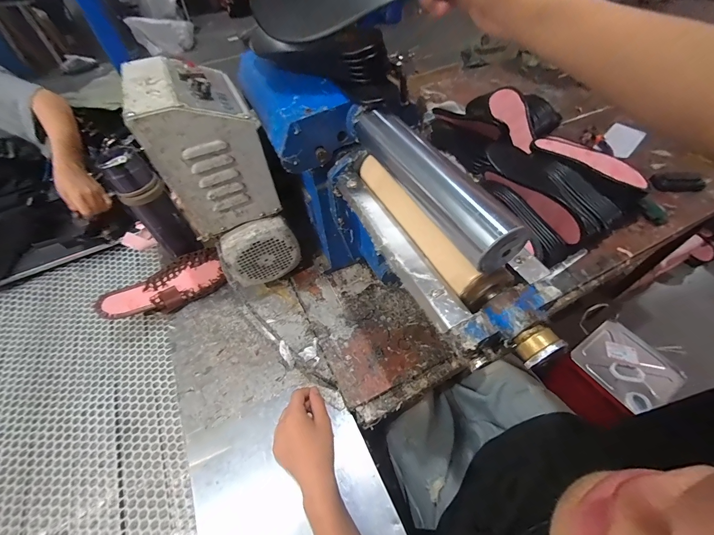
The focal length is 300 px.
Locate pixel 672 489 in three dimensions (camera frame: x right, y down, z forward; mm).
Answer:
(64, 45, 61)

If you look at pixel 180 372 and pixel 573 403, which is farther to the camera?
pixel 573 403

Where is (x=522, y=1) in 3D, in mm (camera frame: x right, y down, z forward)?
(155, -249, 281)

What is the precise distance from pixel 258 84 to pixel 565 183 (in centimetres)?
62.9

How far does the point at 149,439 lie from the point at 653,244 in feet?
3.464

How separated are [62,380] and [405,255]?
27.11 inches

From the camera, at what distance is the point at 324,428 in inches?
17.04

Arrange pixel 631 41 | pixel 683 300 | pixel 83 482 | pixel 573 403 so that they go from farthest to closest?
1. pixel 683 300
2. pixel 573 403
3. pixel 83 482
4. pixel 631 41

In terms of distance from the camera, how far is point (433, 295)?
0.308 metres

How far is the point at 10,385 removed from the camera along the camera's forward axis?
0.556m

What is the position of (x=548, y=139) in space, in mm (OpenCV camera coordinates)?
(453, -303, 711)

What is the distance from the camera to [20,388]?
1.816 ft

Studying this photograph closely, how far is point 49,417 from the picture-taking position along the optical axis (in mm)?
529

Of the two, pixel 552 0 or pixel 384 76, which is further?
pixel 384 76

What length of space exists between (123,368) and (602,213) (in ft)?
3.321

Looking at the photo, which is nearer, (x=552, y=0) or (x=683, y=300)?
(x=552, y=0)

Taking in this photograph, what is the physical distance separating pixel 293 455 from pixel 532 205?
2.015ft

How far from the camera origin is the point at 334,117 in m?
0.392

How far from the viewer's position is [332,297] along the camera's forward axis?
1.968 feet

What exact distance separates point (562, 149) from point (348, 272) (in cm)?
55.5

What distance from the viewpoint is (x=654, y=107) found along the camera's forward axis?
0.265m

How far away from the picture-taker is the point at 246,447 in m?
0.467

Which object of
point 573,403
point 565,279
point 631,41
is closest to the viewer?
point 631,41
